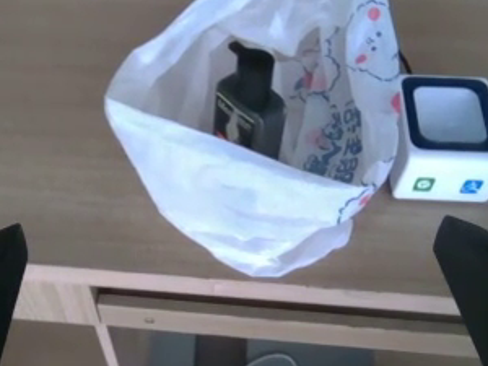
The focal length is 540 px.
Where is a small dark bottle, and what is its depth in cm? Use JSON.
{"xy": [249, 104], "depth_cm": 45.6}
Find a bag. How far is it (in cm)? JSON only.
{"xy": [261, 209], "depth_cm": 43.4}
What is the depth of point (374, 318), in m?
0.56
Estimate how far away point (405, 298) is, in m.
0.47
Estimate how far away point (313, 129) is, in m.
0.57
